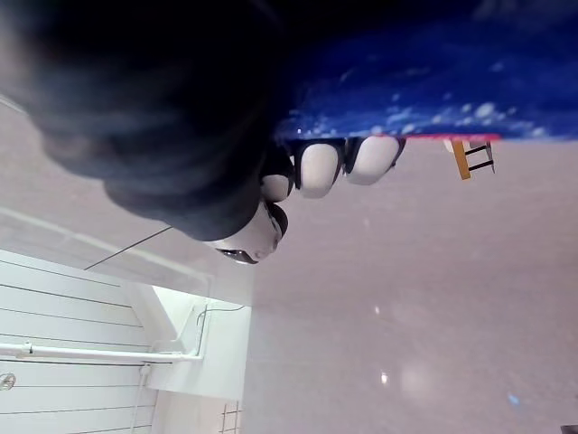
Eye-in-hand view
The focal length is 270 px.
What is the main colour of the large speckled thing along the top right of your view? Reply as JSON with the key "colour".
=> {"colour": "blue"}
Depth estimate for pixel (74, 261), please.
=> around 992 millimetres
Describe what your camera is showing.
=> A dark gripper with pale-tipped fingers is up close against a large speckled object, with a plain, shiny surface and part of a room behind them.
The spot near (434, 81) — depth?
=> around 61 millimetres
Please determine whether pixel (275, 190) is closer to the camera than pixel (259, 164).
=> no
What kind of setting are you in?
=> You are indoors, in a room with pale surfaces and a pipe running along white boards.
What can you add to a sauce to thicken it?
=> A cornflour slurry
